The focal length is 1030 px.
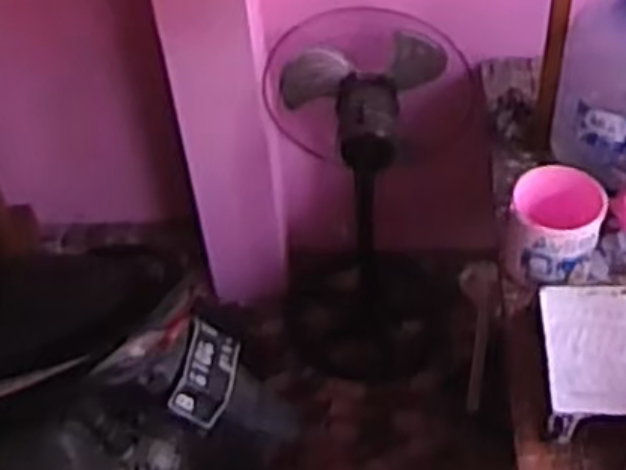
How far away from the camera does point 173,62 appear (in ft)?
7.966

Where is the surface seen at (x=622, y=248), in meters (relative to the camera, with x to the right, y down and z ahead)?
(0.643, 0.028, 2.094)

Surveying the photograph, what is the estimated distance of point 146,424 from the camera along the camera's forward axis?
2.333 meters

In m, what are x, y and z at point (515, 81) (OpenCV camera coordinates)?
(0.506, -0.380, 2.547)

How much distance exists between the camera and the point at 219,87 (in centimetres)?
250.3

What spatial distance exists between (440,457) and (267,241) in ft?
2.514

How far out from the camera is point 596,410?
1.833 meters

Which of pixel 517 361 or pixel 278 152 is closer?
pixel 517 361

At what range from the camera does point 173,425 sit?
2.389 meters

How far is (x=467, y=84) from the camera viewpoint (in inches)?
95.88

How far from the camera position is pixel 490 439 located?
2.674 meters

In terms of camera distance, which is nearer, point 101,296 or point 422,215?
point 101,296

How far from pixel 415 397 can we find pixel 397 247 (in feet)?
1.582

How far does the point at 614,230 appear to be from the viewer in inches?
83.01

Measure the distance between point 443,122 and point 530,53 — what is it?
40.9 centimetres

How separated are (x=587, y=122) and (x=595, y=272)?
0.311 m

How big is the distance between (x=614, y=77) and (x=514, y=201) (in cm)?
34.3

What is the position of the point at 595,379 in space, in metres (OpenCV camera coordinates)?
(0.527, 0.269, 1.875)

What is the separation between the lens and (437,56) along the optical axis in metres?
2.374

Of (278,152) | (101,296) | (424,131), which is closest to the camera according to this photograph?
(101,296)

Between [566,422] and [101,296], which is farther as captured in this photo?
[101,296]

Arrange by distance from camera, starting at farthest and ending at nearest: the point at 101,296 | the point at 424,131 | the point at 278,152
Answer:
the point at 278,152
the point at 424,131
the point at 101,296

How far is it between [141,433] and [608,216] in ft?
3.724
